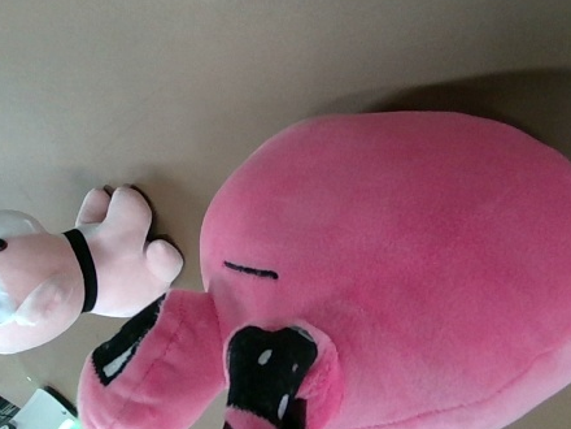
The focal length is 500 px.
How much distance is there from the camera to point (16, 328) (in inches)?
14.39

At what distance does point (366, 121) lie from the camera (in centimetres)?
23.7

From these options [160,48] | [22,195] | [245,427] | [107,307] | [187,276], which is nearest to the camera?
[245,427]

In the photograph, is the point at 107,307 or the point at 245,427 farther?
the point at 107,307

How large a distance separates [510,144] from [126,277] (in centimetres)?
33.2

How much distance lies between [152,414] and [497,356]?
11.7 cm

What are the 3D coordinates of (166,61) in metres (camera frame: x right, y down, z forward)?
(-0.080, -0.102, 0.344)

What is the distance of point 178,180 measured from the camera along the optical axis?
409mm

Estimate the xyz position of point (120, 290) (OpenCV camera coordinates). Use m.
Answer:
(-0.142, 0.066, 0.433)

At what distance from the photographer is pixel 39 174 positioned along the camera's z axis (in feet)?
1.794

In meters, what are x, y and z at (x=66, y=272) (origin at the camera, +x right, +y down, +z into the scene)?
(-0.168, 0.045, 0.389)

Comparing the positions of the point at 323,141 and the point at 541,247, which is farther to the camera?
the point at 323,141

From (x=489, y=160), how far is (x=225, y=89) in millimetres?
183

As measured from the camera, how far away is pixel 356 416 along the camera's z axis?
6.35 inches

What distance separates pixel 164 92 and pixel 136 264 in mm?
156

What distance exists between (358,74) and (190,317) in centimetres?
15.6

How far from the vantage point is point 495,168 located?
0.199 meters

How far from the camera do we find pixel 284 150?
226 mm

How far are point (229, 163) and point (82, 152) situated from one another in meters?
0.184

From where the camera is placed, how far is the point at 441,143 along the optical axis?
21.5cm

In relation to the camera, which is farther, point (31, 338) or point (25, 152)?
point (25, 152)

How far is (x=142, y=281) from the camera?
445 millimetres

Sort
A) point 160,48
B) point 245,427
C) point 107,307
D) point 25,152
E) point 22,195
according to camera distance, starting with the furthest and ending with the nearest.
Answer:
1. point 22,195
2. point 25,152
3. point 107,307
4. point 160,48
5. point 245,427
